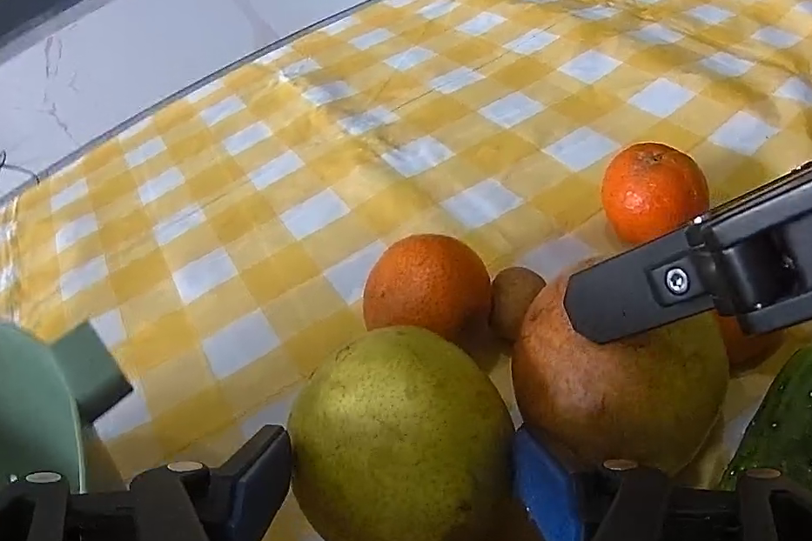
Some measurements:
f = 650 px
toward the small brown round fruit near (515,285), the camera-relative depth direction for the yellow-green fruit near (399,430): farther
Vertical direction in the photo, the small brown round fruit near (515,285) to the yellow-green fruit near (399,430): down.
